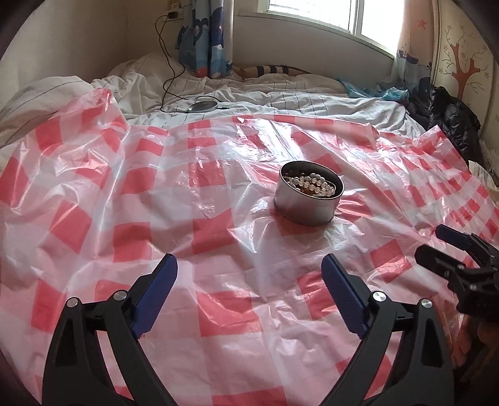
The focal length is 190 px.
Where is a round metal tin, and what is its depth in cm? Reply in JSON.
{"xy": [307, 205], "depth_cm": 23.2}
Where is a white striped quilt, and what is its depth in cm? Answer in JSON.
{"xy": [280, 96], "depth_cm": 67.1}
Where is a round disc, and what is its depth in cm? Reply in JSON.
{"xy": [202, 106], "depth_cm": 57.1}
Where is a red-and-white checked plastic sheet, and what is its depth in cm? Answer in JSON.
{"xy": [124, 219], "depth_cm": 22.5}
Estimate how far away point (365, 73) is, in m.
0.885
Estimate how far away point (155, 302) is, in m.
0.078
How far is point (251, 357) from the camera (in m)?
0.120
